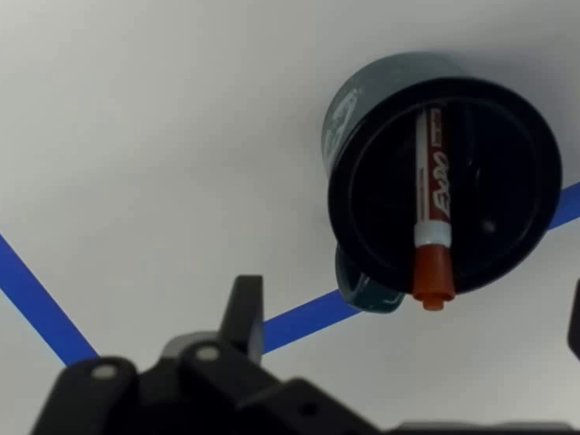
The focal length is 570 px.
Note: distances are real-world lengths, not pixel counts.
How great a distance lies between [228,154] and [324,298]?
0.383 ft

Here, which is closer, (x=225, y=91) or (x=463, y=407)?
(x=225, y=91)

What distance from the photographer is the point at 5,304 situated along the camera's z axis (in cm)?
37.1

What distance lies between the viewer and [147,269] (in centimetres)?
36.5

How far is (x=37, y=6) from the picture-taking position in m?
0.298

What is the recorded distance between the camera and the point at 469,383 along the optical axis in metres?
0.421

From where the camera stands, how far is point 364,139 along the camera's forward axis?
24.1 centimetres

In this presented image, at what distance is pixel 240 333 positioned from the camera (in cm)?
12.6

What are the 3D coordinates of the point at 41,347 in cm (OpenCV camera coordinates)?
(-16.5, 8.7, 38.7)

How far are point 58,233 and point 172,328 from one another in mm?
95

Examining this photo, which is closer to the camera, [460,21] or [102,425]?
[102,425]

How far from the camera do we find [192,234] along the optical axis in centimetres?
35.6

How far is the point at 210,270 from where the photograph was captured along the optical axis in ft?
1.206

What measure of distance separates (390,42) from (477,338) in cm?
21.7

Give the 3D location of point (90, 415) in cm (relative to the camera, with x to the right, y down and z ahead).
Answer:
(-3.3, 3.3, 9.5)

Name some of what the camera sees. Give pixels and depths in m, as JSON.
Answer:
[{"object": "marker", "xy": [433, 182], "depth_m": 0.273}]

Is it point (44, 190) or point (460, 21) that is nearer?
point (460, 21)

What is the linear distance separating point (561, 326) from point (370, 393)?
14.5 cm
